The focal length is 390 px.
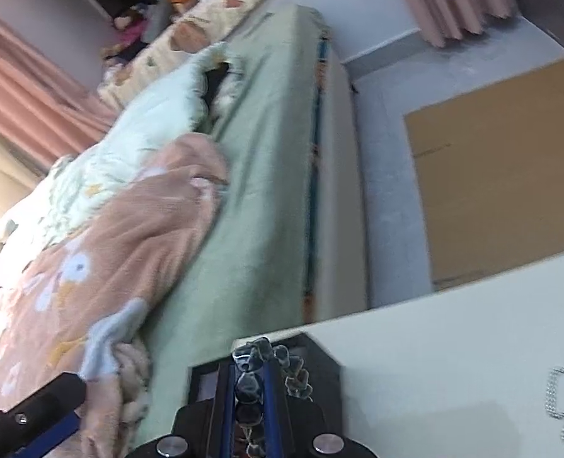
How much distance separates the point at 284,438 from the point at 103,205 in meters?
0.91

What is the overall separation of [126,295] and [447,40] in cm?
159.9

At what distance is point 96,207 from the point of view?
0.87 metres

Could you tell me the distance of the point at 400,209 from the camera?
99.9 cm

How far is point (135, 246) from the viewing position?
53.3 cm

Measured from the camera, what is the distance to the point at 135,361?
40.1 centimetres

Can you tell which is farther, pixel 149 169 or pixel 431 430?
pixel 149 169

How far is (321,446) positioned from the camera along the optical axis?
7.2cm

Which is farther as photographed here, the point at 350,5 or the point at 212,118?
the point at 350,5

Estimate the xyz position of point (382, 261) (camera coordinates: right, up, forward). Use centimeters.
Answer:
(24.6, -7.4, 92.2)

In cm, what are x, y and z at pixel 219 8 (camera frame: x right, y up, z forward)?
(-24.2, 95.9, 146.4)

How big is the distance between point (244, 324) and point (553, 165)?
838mm

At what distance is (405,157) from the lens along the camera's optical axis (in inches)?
43.86

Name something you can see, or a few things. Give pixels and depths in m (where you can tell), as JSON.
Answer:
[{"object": "dark bead bracelet", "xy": [248, 387]}, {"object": "box", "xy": [324, 366], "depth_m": 0.250}]

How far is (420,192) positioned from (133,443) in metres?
0.90

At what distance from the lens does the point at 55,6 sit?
1834 millimetres

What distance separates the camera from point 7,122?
1.82 m

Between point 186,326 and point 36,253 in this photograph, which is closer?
point 186,326
